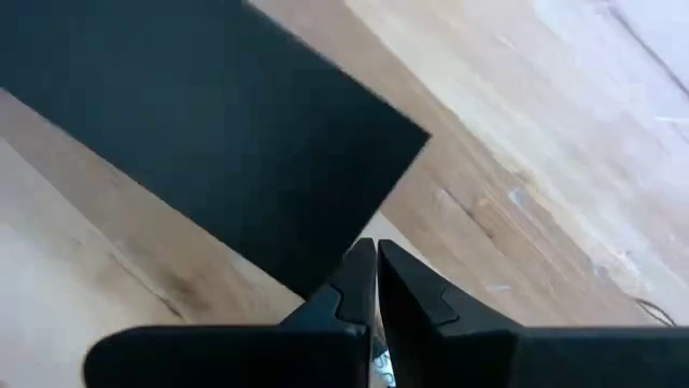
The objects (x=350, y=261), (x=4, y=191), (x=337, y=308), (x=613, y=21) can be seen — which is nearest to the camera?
(x=337, y=308)

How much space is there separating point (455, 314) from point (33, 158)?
0.541 ft

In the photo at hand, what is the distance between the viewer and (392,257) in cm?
8.8

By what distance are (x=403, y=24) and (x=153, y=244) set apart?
126 millimetres

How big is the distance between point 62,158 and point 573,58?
0.193 meters

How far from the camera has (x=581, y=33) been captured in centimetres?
11.8

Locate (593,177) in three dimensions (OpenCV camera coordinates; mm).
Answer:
(89, -6, 124)

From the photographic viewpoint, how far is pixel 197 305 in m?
0.139

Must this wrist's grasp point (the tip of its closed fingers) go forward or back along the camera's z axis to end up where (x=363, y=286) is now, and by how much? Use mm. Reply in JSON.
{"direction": "back", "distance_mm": 38}

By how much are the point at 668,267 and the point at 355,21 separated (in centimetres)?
14.4

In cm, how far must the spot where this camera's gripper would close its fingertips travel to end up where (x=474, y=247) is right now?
4.3

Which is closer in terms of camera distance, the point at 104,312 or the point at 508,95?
the point at 508,95

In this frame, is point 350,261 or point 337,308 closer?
point 337,308

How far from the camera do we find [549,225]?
12.7 centimetres

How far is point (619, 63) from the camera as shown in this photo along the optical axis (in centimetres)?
11.9

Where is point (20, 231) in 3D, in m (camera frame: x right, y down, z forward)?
(-0.133, 0.015, 0.141)

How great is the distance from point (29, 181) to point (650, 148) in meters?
0.235

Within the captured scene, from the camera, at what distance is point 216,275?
13.7cm

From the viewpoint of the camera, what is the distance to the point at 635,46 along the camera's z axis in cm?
11.8

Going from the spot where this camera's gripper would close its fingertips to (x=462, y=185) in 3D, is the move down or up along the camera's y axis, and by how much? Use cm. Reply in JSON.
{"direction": "up", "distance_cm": 2.2}

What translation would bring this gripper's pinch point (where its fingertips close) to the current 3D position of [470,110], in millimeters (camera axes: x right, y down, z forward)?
(34, -49, 14)

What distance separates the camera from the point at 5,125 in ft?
0.441

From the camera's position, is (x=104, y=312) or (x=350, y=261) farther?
(x=104, y=312)

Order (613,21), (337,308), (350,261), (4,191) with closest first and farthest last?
(337,308) < (350,261) < (613,21) < (4,191)

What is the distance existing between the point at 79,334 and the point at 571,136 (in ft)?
0.686

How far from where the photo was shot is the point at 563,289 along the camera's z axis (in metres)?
0.129

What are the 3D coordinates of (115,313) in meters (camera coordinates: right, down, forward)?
(-0.095, 0.049, 0.142)
